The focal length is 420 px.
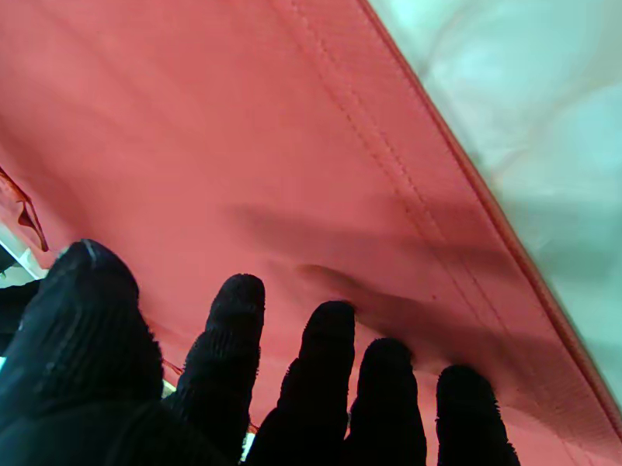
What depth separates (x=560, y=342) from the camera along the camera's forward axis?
124 mm

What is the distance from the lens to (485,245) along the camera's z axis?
11.2 centimetres

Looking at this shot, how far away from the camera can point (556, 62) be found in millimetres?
81

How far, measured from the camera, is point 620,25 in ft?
0.240

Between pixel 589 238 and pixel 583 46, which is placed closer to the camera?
pixel 583 46

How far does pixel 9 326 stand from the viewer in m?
0.340

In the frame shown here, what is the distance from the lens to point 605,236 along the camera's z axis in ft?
0.320

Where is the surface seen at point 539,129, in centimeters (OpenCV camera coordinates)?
(4.5, -2.0, 9.0)

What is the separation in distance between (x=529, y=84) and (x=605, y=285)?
2.04 inches

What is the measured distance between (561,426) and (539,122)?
0.109 meters

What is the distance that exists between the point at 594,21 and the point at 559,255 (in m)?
0.052

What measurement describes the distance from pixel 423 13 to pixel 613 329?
3.48 inches

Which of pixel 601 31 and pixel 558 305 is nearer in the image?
pixel 601 31

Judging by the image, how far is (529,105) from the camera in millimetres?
88

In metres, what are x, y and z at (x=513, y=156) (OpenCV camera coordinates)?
(0.042, -0.016, 0.096)

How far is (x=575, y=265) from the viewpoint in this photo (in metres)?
0.106

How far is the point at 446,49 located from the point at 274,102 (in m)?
0.045

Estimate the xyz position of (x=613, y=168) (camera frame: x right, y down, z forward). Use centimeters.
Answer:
(5.7, -1.2, 8.8)

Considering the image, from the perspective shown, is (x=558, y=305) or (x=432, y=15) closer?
(x=432, y=15)

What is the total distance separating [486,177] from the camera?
0.102 m

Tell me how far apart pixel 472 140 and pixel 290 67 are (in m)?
0.045
